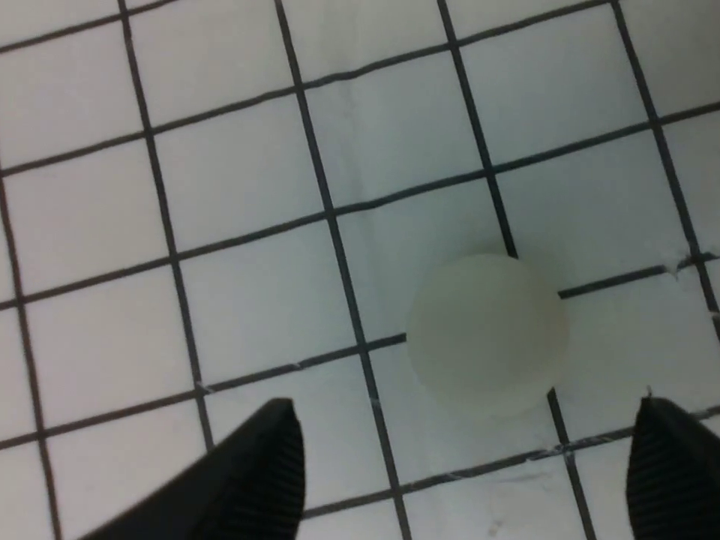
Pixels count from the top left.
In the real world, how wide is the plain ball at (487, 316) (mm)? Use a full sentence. The breadth of the plain ball at (487, 316) is about 41 millimeters.
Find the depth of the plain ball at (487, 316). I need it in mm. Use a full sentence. The plain ball at (487, 316) lies at roughly 174 millimeters from the camera.
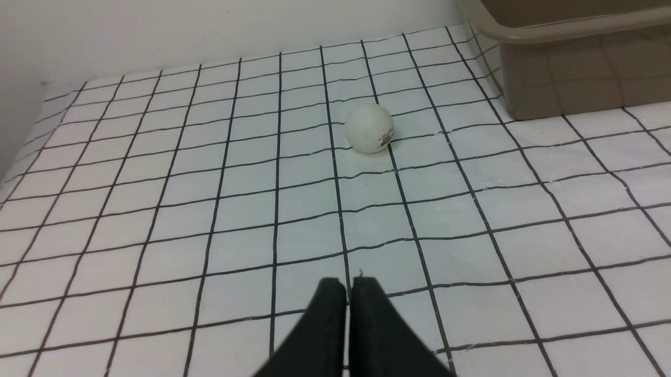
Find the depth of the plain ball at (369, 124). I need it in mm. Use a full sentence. The plain ball at (369, 124) lies at roughly 366 millimeters from the camera.
